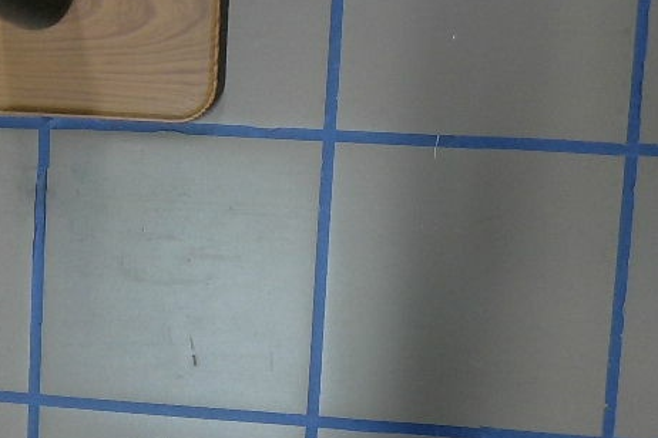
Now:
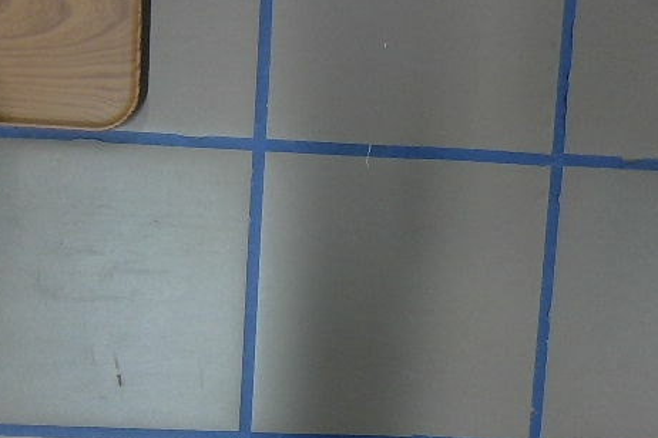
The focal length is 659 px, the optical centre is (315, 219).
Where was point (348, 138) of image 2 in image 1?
[416, 129]
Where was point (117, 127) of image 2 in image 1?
[196, 119]
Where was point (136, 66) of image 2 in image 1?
[213, 61]
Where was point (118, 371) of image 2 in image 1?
[193, 352]
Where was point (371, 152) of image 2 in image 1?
[439, 143]
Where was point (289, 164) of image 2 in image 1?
[358, 154]
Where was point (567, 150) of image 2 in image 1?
[643, 139]
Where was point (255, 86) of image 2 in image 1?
[326, 79]
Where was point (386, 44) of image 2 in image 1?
[455, 36]
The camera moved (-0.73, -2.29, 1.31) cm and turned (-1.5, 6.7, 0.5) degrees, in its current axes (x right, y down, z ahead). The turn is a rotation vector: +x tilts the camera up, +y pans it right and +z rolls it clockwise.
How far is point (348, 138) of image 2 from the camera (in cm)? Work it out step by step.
In image 1: (416, 129)
Lens distortion: small
Corrected for the turn = (416, 129) rotated by (1.5, -6.7, -0.5) degrees = (338, 112)
Parallax in y = 112 - 138 = -26 px
Pixels from centre = 112 - 219 = -107 px
Depth = (focal length · move down - pixels from centre · move ahead) / parallax = (659 · (-2.29) - (-107) · 1.31) / (-26) = (-1509.11 - (-140.17)) / (-26) = -1368.94 / (-26) = 52.7 cm
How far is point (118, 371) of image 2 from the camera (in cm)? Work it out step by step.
In image 1: (193, 352)
Lens distortion: small
Corrected for the turn = (193, 352) rotated by (1.5, -6.7, -0.5) degrees = (113, 339)
Parallax in y = 339 - 371 = -32 px
Pixels from centre = 339 - 219 = 120 px
Depth = (focal length · move down - pixels from centre · move ahead) / parallax = (659 · (-2.29) - 120 · 1.31) / (-32) = (-1509.11 - 157.2) / (-32) = -1666.31 / (-32) = 52.1 cm
